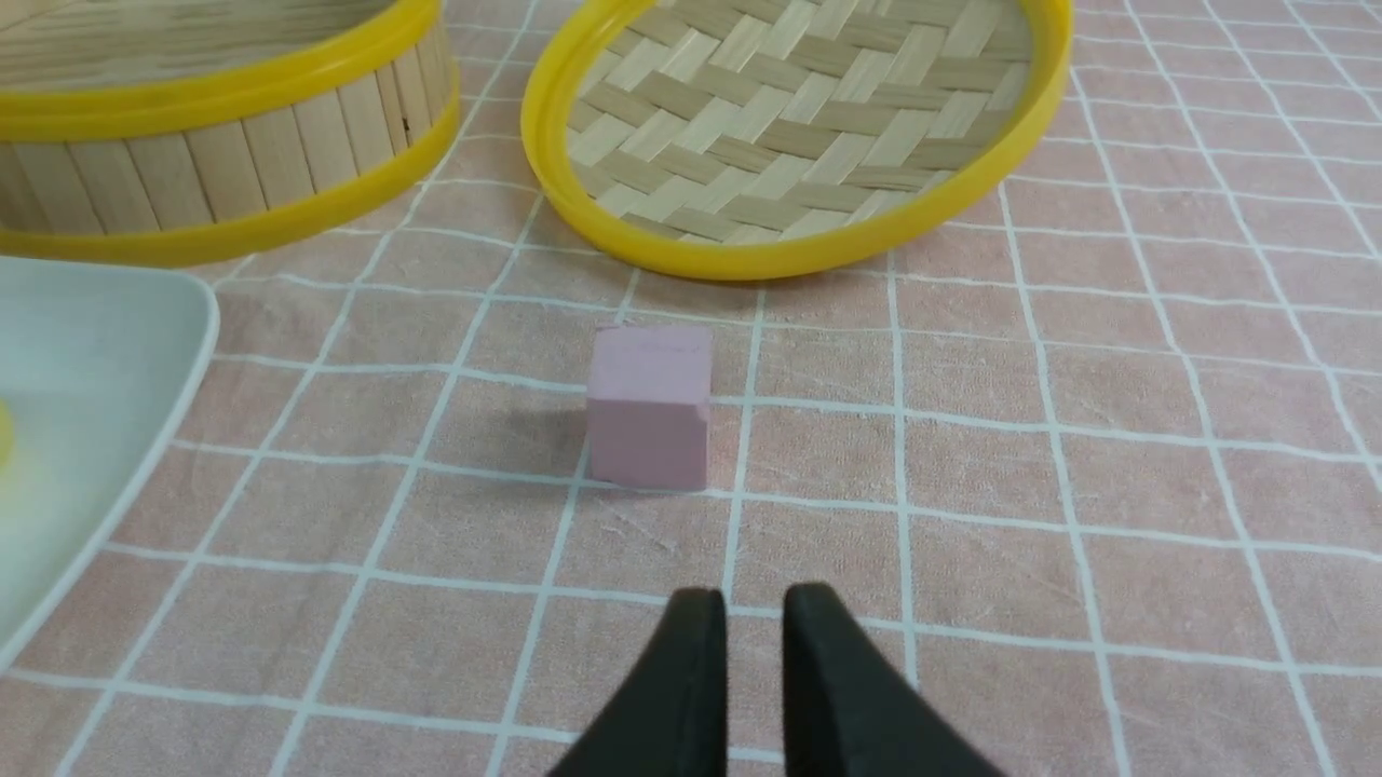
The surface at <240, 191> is 1.0 inches above the work surface.
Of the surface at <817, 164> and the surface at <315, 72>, the surface at <315, 72> is higher.
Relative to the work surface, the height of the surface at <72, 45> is 1.3 inches.
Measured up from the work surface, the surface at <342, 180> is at 0.6 inches.
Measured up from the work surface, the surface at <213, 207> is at 0.8 inches.
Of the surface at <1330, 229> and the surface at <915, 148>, the surface at <1330, 229> is lower.
